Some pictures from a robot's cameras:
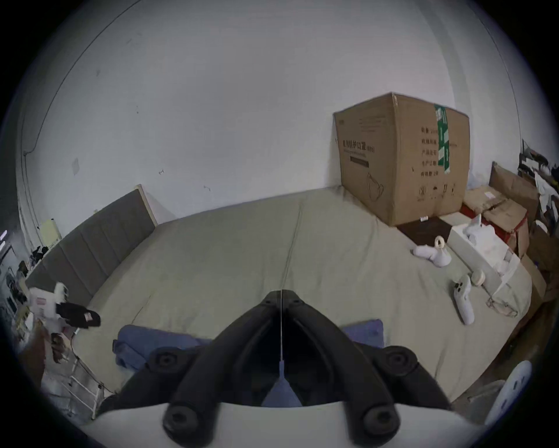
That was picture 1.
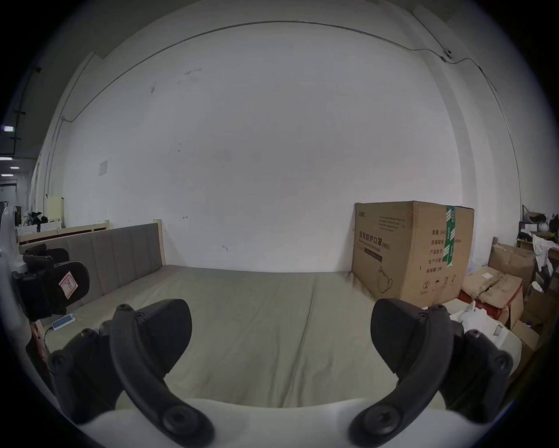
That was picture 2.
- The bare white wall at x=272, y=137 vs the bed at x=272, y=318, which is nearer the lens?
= bed
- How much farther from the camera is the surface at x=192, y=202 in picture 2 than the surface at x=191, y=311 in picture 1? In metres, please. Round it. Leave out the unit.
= 0.75
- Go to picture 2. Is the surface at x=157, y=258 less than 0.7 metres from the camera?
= No
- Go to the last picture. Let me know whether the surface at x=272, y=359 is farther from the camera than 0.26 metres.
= Yes
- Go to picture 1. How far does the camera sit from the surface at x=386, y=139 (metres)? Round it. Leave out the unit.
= 0.46
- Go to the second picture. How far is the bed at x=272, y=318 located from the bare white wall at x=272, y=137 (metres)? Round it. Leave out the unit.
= 1.09
